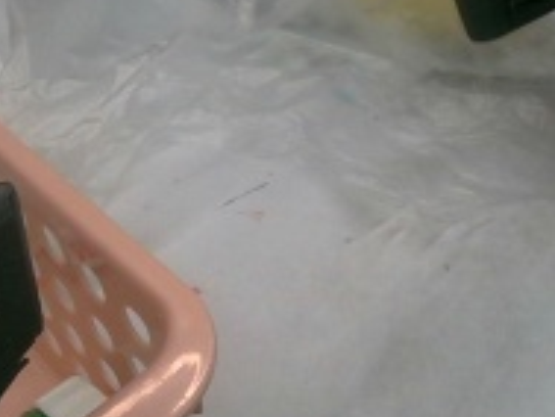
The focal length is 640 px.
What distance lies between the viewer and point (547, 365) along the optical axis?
0.649 feet

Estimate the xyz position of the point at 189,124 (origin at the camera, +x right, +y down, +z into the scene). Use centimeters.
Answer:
(-3.8, -3.7, 28.7)

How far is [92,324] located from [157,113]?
164 millimetres

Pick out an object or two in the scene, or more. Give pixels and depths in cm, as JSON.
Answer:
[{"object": "basket", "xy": [124, 289], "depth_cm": 12.0}]

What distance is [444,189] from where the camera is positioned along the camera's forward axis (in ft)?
0.856

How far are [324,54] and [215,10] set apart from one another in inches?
2.70

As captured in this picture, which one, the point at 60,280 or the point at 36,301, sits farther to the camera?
the point at 60,280

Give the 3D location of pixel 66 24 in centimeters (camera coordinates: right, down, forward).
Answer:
(-11.1, -9.6, 34.8)

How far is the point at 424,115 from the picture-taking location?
29.9 cm

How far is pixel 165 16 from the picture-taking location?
0.355m

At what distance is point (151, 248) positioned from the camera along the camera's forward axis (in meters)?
0.230

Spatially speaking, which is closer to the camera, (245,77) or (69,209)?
(69,209)

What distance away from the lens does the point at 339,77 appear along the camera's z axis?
1.048 feet

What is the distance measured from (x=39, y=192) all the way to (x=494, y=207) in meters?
0.183

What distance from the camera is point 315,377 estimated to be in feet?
0.631

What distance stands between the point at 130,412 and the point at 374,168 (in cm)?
19.2

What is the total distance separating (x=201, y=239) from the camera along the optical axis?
23.5 centimetres

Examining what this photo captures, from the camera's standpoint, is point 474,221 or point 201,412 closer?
point 201,412
